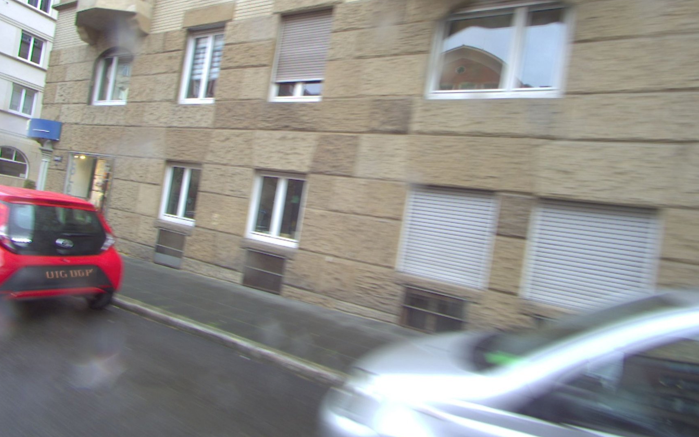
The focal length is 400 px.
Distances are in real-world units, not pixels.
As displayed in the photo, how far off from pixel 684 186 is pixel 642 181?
0.40 metres

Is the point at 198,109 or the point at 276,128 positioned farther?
the point at 198,109

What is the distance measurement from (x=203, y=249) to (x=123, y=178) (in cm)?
360

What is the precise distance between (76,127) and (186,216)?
4763mm

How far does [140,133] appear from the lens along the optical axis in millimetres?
10209

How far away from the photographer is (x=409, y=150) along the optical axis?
664 centimetres

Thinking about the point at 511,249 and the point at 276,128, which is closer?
the point at 511,249

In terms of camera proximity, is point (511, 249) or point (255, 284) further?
point (255, 284)

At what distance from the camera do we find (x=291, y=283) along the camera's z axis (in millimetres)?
7546

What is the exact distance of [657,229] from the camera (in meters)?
5.15

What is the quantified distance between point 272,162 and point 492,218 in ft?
14.1

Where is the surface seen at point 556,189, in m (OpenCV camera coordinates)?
(2.81, -0.38, 5.58)

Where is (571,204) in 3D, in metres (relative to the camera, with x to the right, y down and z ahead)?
(3.05, -0.18, 5.64)

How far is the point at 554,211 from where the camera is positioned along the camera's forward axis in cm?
571

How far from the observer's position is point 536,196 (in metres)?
5.67

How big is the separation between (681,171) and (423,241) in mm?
3317

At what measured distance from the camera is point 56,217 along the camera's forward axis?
547 centimetres

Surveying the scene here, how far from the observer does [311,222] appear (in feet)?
24.3

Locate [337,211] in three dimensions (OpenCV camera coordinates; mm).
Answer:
(-220, -116, 7200)

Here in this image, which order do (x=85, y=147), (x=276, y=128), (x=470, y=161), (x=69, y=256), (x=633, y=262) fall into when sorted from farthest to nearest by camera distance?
(x=85, y=147) → (x=276, y=128) → (x=470, y=161) → (x=633, y=262) → (x=69, y=256)

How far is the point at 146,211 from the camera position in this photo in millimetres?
9803

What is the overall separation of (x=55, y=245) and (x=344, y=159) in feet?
14.6

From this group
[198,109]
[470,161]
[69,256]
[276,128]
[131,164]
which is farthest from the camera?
[131,164]
